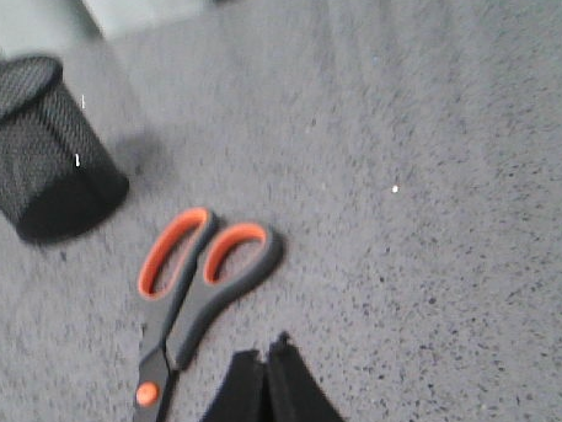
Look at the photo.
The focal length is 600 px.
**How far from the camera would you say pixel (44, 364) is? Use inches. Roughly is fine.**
12 in.

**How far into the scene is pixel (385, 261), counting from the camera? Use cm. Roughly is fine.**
29 cm.

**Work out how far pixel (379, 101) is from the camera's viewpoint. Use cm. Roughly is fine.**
40 cm.

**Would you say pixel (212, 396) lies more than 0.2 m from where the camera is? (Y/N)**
Y.

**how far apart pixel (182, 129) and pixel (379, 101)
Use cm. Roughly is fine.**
15 cm.

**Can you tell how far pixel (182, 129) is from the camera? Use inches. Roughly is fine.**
18 in.

